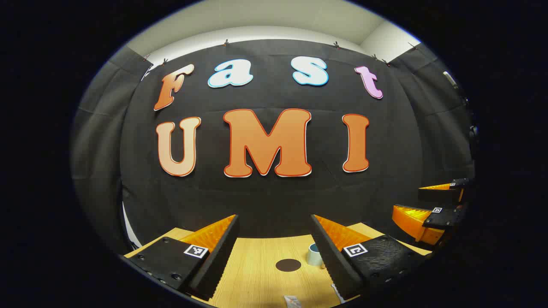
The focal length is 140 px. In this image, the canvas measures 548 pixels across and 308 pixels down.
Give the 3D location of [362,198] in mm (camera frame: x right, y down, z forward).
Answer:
(512, 277, 633)

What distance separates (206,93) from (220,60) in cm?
33.0

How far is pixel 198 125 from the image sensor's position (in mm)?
624

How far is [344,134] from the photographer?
65.0cm

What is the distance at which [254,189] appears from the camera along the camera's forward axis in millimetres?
629

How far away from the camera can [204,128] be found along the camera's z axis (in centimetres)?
62.5

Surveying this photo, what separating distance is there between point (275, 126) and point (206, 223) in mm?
700

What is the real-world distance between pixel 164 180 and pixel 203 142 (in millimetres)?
388

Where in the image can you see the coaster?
[288, 265]

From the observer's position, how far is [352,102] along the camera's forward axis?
663 mm

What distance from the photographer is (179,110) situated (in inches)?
24.62

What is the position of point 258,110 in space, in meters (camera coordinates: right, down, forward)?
(-0.075, -0.256, 0.631)

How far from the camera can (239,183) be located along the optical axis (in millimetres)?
627

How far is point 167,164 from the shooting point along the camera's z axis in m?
0.616

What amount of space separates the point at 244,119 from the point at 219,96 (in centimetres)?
22.6
